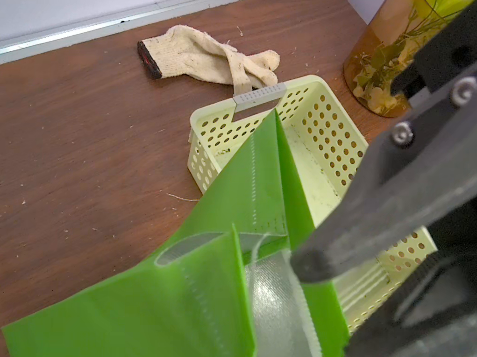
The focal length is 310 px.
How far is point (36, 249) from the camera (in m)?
0.329
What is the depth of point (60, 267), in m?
0.330
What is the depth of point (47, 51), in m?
0.417
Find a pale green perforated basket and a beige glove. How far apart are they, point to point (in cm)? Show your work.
Pale green perforated basket: at (328, 144), depth ≈ 45.8 cm
Beige glove: at (184, 51), depth ≈ 46.8 cm
Difference across the image ≈ 25.0 cm
Depth difference = 46.8 - 45.8 = 1.0 cm
Distance = sqrt(difference across the image^2 + depth difference^2) = sqrt(25.0^2 + 1.0^2) = 25.0 cm
